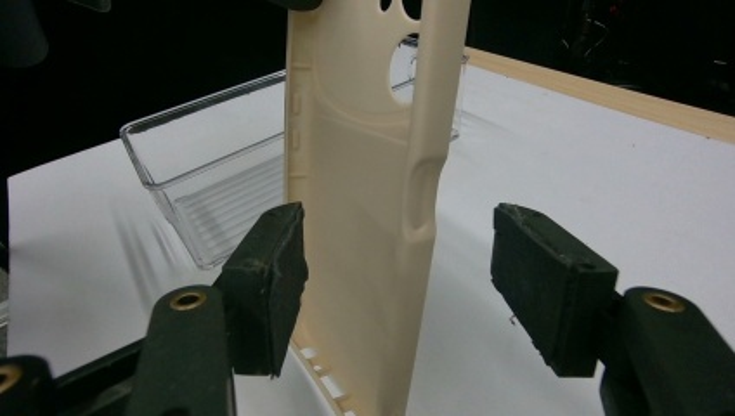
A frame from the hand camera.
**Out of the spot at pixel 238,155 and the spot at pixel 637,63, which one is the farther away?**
The spot at pixel 637,63.

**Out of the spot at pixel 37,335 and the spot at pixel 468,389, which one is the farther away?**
The spot at pixel 37,335.

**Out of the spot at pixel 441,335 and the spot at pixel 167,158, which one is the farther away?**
The spot at pixel 167,158.

